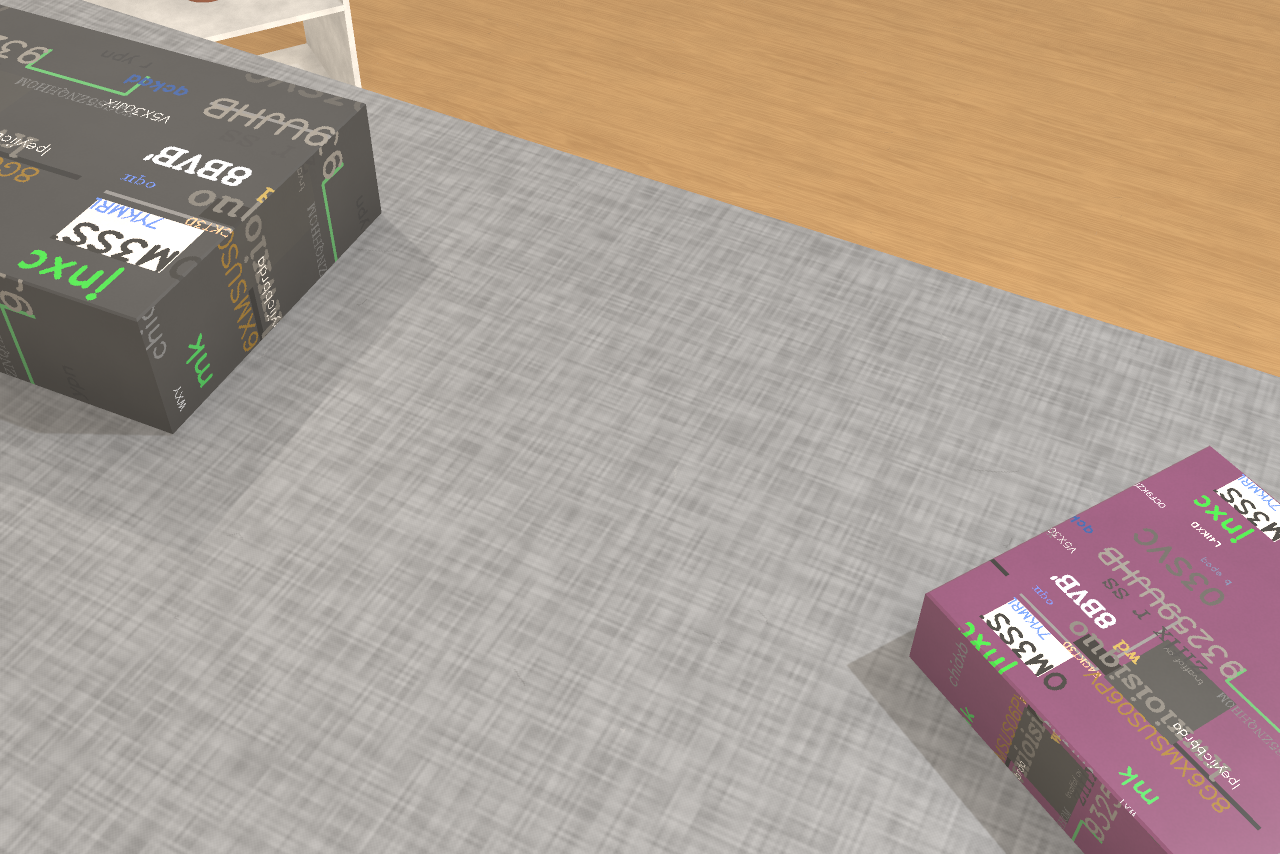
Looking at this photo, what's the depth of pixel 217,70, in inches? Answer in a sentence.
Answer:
It's about 24.0 inches away.
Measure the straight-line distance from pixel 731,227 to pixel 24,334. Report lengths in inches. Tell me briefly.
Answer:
Just about 11.6 inches.
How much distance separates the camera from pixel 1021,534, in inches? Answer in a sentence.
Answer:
The depth is 20.0 inches.
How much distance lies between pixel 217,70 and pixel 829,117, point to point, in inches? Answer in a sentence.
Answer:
That's roughly 63.4 inches.
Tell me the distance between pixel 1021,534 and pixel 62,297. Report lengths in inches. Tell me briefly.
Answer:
Close to 14.0 inches.
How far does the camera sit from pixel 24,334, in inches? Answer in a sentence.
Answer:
Pixel 24,334 sits about 21.0 inches away.
